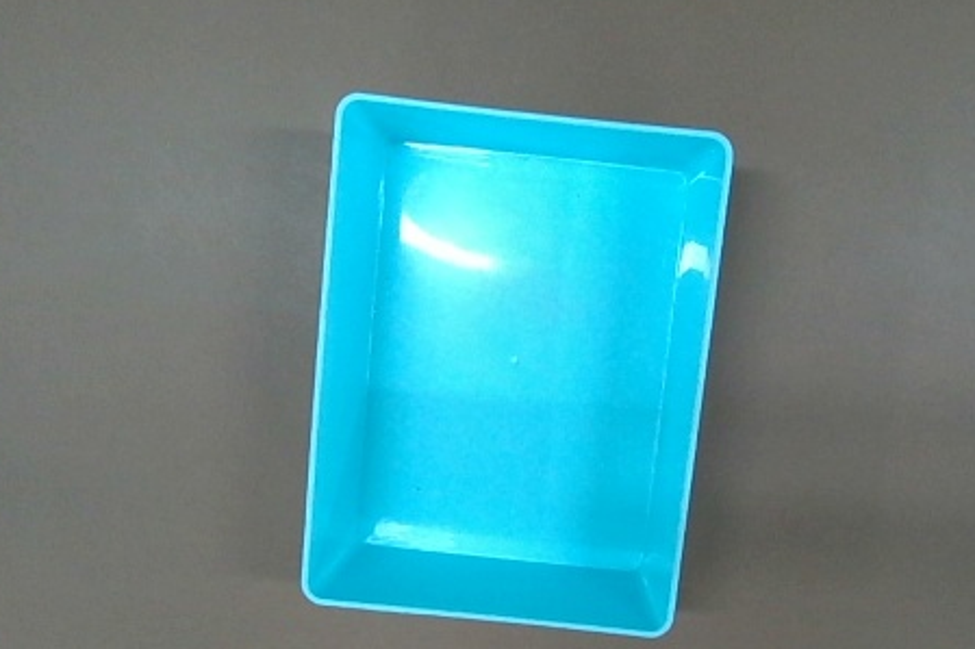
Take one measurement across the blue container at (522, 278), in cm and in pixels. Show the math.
Actual span ~ 32.8 cm
Edge pixels: (487, 618), (536, 117)
Span in the image = sqrt((536 - 487)**2 + (618 - 117)**2) = 503 px
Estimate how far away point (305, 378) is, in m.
0.621
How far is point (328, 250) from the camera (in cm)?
51.2
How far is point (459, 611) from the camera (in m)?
0.554
